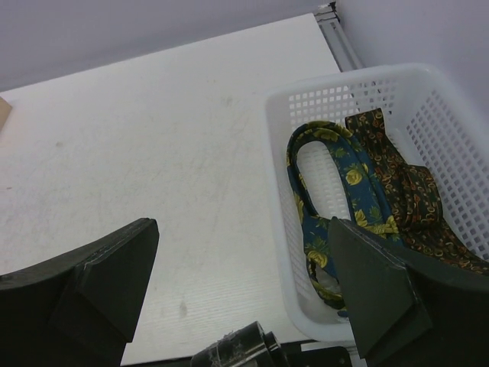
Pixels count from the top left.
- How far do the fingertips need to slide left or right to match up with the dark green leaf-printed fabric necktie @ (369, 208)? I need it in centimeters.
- 17.1 centimeters to the right
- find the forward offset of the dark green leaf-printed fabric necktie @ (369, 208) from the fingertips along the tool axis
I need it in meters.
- 0.149 meters
